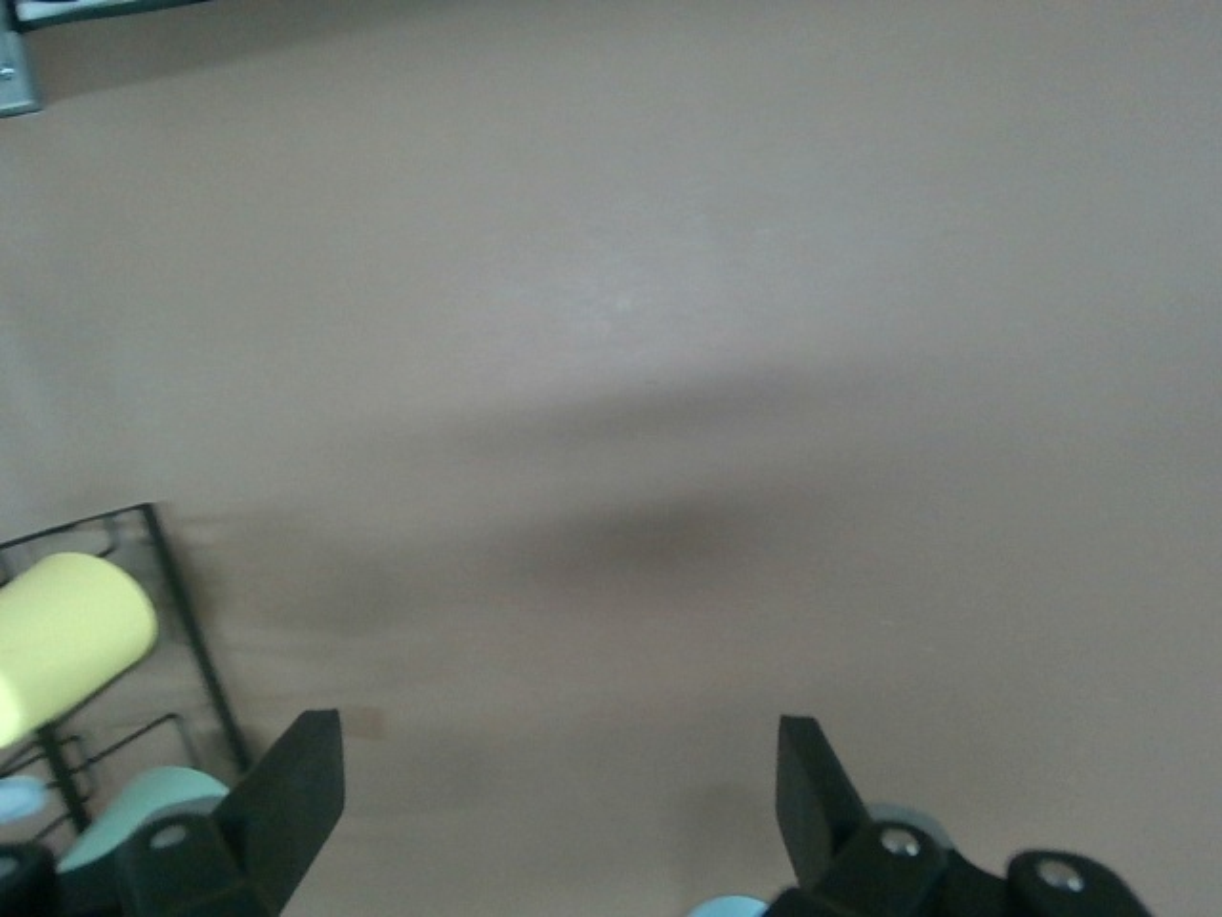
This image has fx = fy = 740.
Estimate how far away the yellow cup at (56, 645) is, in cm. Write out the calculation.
True size ≈ 7.1 cm
Endpoints: (12, 581), (91, 696)
Size in pixels = √((91 − 12)² + (696 − 581)²) = 140 px
Distance from the camera = focal length × true size / size in pixels = 740 × 7.1 / 140 = 37.5 cm
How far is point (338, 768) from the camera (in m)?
0.150
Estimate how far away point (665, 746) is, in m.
0.492
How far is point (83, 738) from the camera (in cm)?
50.8
